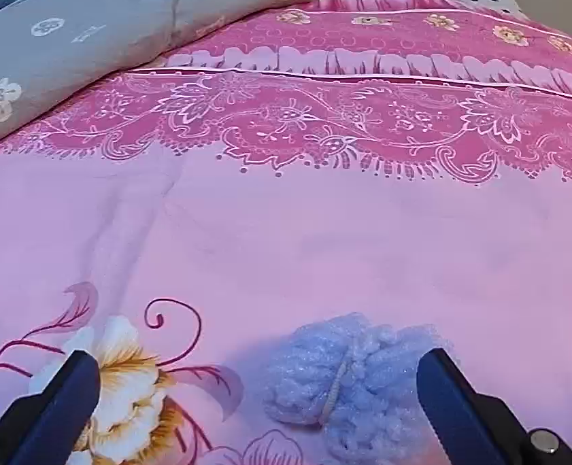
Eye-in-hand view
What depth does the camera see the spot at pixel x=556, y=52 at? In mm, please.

386 mm.

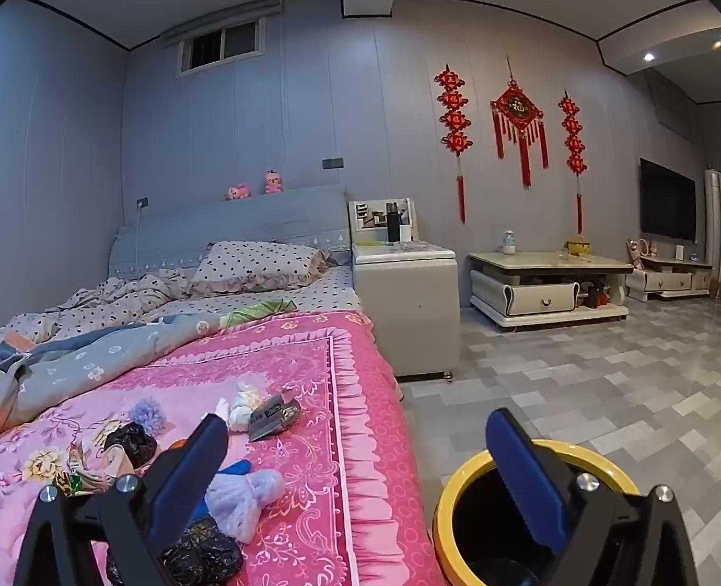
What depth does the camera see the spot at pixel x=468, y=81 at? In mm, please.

2214 mm.

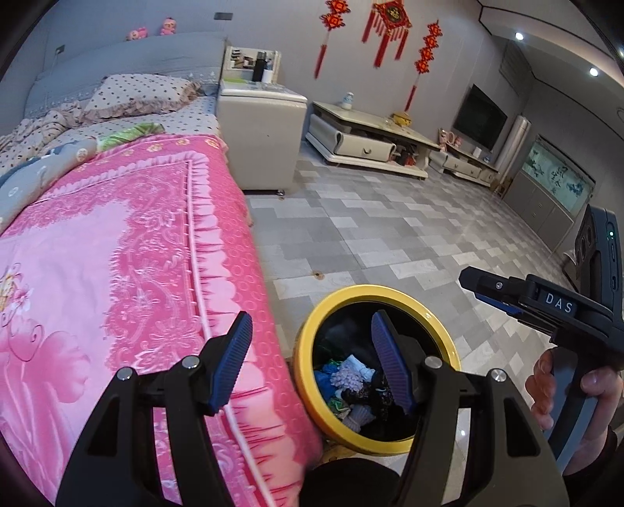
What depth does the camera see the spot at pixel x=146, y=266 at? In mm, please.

256 mm.

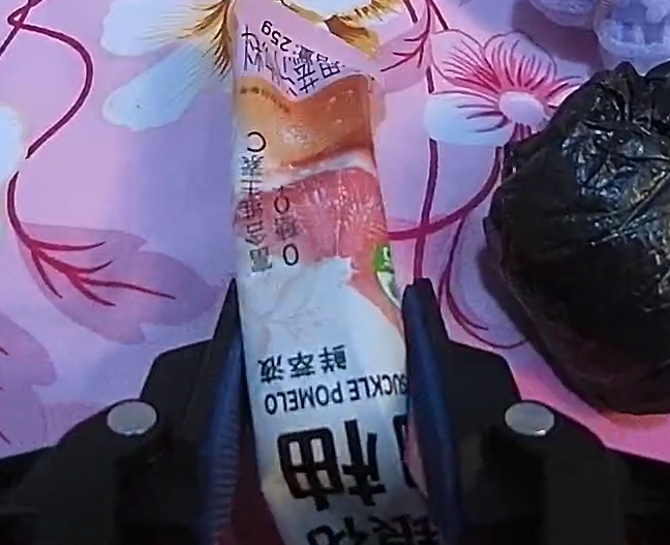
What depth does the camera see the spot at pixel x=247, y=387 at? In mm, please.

104 mm.

